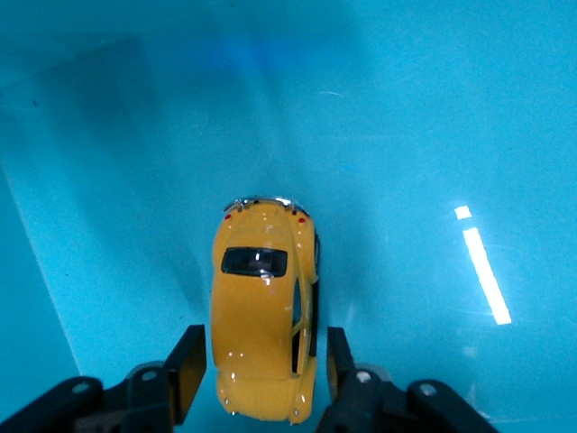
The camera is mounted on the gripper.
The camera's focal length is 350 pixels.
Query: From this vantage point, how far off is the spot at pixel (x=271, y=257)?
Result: 13.4 cm
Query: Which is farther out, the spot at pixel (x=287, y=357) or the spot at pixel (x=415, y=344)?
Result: the spot at pixel (x=415, y=344)
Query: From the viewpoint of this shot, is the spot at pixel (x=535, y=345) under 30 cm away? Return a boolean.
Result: true
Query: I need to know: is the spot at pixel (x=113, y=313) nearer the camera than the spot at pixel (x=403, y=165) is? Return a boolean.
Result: false
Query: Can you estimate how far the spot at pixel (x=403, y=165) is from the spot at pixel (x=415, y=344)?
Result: 8.7 cm
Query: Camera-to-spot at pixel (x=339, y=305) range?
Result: 17.3 cm
